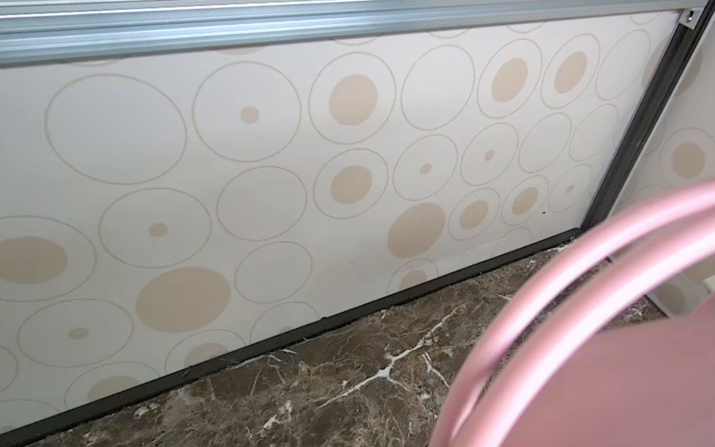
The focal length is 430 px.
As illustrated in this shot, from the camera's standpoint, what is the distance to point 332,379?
61.0cm

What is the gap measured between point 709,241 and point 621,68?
722 mm

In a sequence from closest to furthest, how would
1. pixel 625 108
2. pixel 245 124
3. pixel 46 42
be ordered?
pixel 46 42, pixel 245 124, pixel 625 108

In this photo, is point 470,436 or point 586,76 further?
point 586,76

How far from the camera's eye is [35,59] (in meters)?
0.357

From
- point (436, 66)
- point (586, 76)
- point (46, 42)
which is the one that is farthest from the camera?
point (586, 76)

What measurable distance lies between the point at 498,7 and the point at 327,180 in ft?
0.889

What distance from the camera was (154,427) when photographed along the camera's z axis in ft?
1.875

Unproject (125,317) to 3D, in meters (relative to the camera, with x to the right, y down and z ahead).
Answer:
(-0.270, 0.109, 0.572)

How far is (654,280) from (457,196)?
63.1cm

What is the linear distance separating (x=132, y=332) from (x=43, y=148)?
24.4 centimetres

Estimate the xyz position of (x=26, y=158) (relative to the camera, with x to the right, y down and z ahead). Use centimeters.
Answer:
(-27.3, -4.8, 42.9)

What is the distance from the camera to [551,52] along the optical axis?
570 mm

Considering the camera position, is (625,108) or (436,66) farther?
(625,108)

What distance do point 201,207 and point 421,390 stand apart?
357 millimetres

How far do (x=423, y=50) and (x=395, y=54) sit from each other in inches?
1.39

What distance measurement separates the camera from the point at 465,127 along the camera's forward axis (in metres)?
0.593

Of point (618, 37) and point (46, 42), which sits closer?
point (46, 42)

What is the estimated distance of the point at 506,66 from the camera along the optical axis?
0.554 metres

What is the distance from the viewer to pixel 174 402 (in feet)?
1.951

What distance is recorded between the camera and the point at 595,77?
0.628m

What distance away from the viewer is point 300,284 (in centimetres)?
65.8

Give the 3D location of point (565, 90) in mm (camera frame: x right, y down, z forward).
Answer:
(316, -188, 623)
